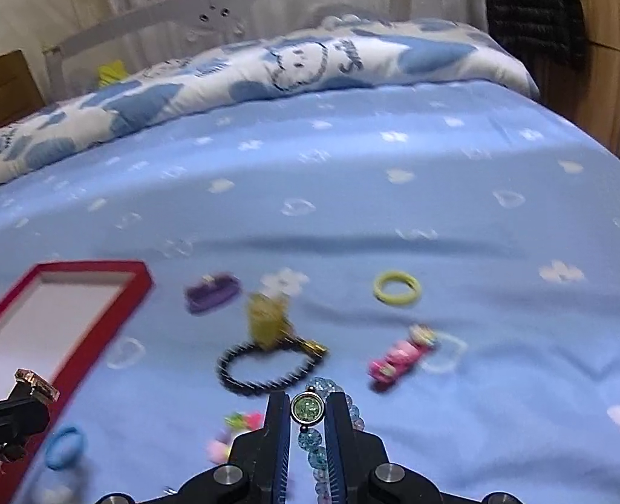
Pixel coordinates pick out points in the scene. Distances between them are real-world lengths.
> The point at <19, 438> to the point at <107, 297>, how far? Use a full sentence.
The distance of the point at <19, 438> from the point at <107, 297> is about 23.1 cm.
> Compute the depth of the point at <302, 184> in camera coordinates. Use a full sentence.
In camera coordinates, the point at <302, 184> has a depth of 48.6 cm.
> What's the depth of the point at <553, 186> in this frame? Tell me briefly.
The camera depth at the point at <553, 186> is 39.0 cm.
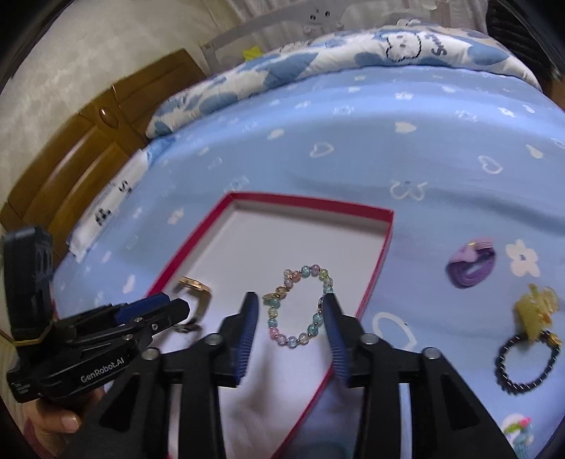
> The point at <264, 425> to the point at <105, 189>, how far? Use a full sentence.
The distance of the point at <264, 425> from the point at <105, 189> is about 120.5 cm.
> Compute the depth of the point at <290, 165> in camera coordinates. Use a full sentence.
In camera coordinates, the point at <290, 165> has a depth of 31.0 cm.
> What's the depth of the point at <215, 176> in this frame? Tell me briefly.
The camera depth at the point at <215, 176> is 39.6 cm.
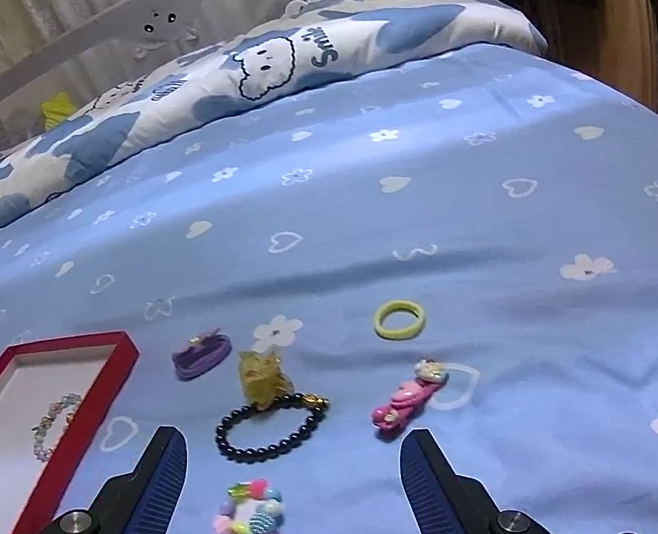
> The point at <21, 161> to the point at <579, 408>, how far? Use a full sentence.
The distance of the point at <21, 161> from the point at <579, 408> is about 140.5 cm.
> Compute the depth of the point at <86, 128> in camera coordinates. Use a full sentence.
In camera coordinates, the point at <86, 128> has a depth of 106.3 cm.
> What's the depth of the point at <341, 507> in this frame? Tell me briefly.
The camera depth at the point at <341, 507> is 20.6 cm.
